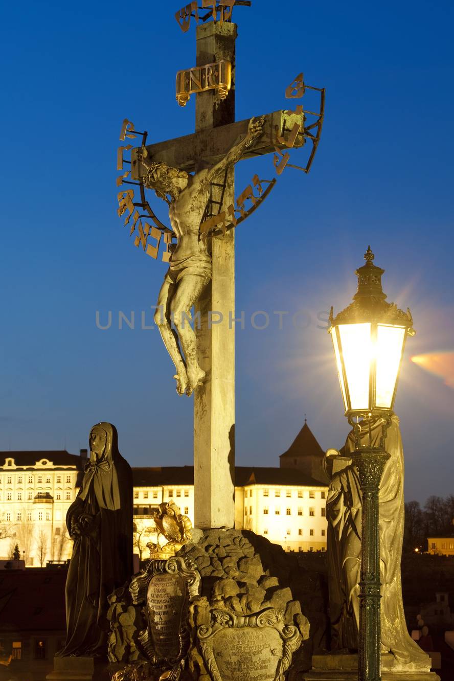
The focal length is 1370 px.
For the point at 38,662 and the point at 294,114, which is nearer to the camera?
the point at 294,114

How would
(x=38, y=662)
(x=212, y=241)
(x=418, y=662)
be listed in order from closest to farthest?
(x=418, y=662), (x=212, y=241), (x=38, y=662)

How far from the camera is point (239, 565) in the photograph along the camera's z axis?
13.7m

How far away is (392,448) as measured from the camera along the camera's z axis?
12.6 meters

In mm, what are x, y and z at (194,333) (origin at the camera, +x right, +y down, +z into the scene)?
(-351, -80, 14771)

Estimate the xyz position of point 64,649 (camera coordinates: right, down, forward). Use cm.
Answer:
(-178, 338, 1499)

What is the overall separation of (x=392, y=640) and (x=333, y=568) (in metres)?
0.84

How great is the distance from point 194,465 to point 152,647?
1.98m

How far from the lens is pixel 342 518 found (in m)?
12.7

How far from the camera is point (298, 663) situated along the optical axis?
12984mm

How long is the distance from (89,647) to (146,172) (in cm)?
534

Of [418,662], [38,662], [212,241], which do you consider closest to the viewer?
[418,662]

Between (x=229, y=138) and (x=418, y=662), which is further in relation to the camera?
(x=229, y=138)

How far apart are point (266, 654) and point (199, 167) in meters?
5.43

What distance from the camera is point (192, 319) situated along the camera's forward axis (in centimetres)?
1489

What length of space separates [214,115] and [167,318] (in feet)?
8.13

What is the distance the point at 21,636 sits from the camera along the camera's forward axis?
34824 millimetres

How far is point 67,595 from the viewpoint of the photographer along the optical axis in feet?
49.8

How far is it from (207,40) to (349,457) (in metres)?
5.58

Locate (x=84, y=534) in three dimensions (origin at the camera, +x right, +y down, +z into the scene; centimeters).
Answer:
(-158, 214, 1515)

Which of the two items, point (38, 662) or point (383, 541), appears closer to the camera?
point (383, 541)

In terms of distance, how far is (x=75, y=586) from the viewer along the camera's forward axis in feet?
49.7

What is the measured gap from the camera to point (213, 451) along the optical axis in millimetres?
14466
